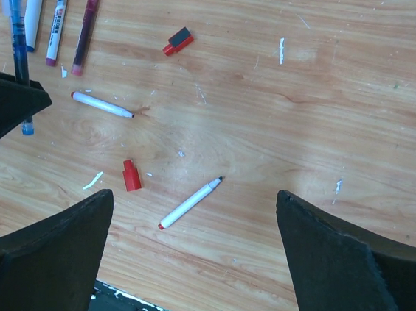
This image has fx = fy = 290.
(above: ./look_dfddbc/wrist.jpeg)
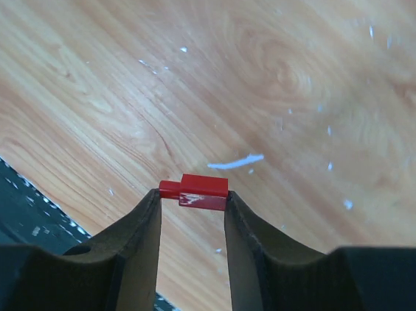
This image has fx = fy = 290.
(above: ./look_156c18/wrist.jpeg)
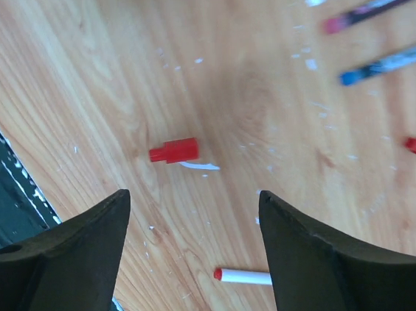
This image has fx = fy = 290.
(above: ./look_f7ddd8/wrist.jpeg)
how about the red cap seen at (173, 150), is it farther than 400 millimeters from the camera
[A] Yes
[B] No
[B] No
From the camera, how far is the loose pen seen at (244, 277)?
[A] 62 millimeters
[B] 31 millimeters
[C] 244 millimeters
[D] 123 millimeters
[C] 244 millimeters
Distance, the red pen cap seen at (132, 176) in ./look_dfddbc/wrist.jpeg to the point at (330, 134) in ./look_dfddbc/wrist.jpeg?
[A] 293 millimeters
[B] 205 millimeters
[B] 205 millimeters
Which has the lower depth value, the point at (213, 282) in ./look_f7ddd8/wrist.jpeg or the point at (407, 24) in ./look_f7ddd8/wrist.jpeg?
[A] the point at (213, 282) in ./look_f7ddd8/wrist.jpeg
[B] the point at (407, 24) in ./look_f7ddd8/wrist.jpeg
[B] the point at (407, 24) in ./look_f7ddd8/wrist.jpeg
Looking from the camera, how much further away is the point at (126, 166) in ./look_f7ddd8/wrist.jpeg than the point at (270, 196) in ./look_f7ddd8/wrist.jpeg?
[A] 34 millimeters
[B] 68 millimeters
[B] 68 millimeters
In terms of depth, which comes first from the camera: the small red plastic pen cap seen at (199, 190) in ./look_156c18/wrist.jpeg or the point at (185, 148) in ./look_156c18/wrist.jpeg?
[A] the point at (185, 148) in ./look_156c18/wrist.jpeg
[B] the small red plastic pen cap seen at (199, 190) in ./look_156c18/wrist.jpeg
[B] the small red plastic pen cap seen at (199, 190) in ./look_156c18/wrist.jpeg
